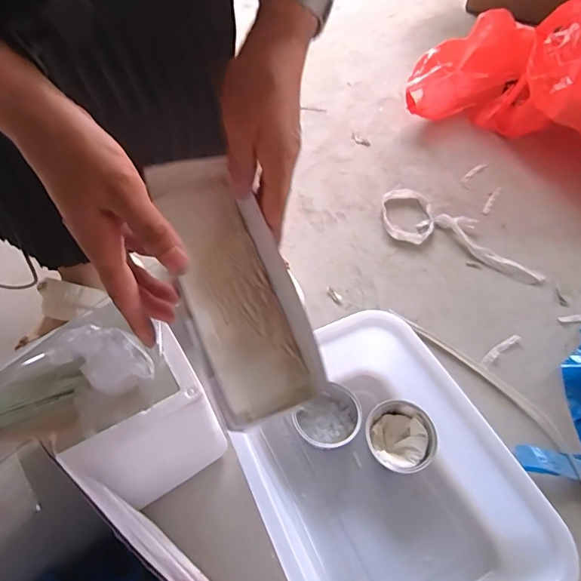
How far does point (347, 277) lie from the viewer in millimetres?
722

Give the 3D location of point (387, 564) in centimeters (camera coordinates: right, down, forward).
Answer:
(10.1, 28.6, 46.4)

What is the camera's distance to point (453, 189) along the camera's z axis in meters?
0.874

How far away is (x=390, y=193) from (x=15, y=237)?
24.29 inches

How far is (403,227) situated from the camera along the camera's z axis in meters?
0.800

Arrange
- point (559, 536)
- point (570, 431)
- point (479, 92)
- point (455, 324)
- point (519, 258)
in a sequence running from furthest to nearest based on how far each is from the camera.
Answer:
point (479, 92)
point (519, 258)
point (455, 324)
point (570, 431)
point (559, 536)

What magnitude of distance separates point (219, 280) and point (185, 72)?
249 millimetres

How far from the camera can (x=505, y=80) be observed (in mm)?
1052

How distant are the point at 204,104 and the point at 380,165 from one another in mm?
507

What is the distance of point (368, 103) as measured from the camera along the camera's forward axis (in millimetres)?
1093

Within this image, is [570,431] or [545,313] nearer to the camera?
[570,431]

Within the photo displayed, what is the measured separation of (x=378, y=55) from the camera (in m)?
1.286

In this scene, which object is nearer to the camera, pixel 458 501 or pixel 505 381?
pixel 458 501

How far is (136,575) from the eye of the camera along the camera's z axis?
373 mm

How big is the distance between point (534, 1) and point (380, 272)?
1.205 metres

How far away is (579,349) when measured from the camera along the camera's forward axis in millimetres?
639

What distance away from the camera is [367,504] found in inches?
19.85

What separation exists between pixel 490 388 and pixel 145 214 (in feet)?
1.701

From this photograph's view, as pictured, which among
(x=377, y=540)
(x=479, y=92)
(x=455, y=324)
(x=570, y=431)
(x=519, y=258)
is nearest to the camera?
(x=377, y=540)

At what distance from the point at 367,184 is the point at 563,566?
67.2 cm

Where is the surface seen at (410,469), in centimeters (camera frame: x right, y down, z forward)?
(13.6, 20.3, 50.2)

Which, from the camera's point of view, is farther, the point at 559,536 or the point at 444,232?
the point at 444,232

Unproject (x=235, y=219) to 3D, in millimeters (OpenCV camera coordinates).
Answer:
(-49, -63, 394)
